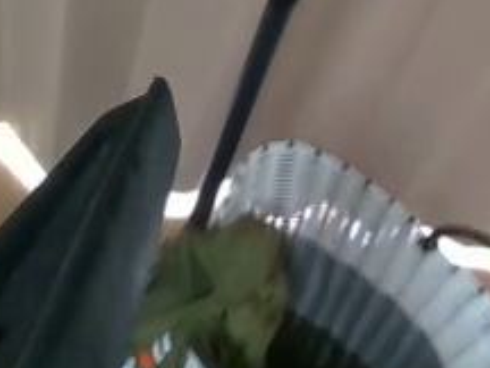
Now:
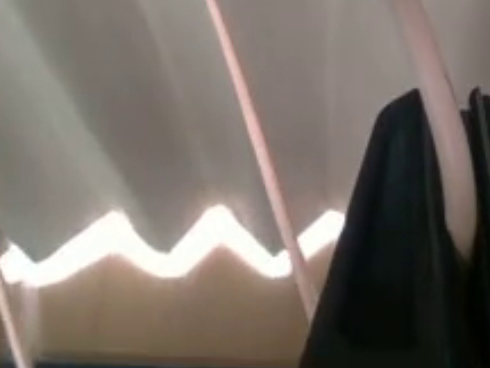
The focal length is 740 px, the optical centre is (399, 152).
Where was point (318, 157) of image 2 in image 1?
[116, 79]
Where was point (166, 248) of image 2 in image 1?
out of view
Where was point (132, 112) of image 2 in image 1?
out of view
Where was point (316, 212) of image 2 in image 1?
hidden
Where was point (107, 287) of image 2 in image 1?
out of view
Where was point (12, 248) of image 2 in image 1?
out of view
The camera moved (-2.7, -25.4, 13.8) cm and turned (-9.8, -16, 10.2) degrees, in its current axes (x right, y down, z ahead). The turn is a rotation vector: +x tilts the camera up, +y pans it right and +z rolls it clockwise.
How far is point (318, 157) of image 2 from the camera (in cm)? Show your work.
In image 1: (116, 79)
Lens distortion: small
Without the rotation = (116, 79) rotated by (9.8, 16, -10.2) degrees = (311, -11)
Disparity in y = -11 - 157 = -168 px
Pixels from centre = -11 - 152 = -163 px
Depth = (focal length · move down - pixels from centre · move ahead) / disparity = (740 · (-25.4) - (-163) · 13.8) / (-168) = (-18796 - (-2249.4)) / (-168) = -16546.6 / (-168) = 98.5 cm
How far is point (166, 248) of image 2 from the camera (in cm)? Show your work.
In image 1: out of view, so can't triangulate
Depth ≈ 110.4 cm
